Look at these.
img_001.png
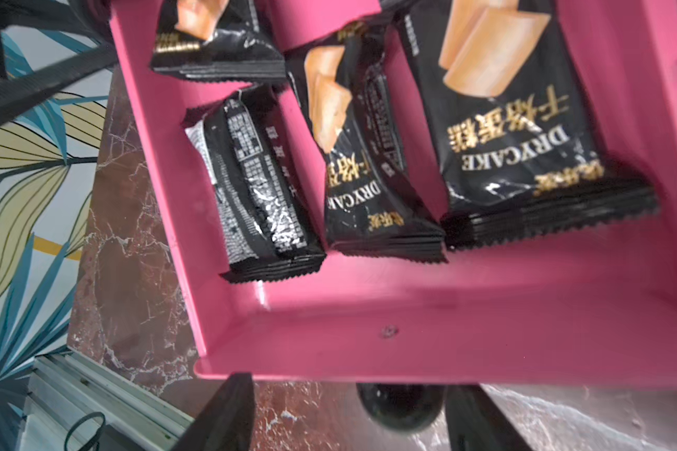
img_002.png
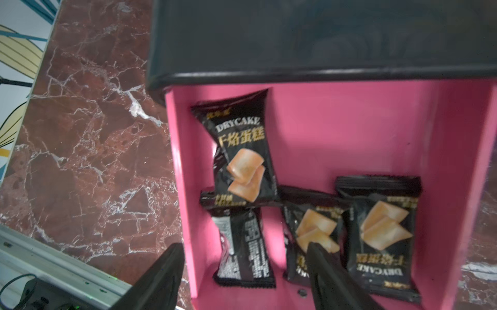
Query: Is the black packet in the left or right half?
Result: right
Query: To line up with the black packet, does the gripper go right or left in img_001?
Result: left
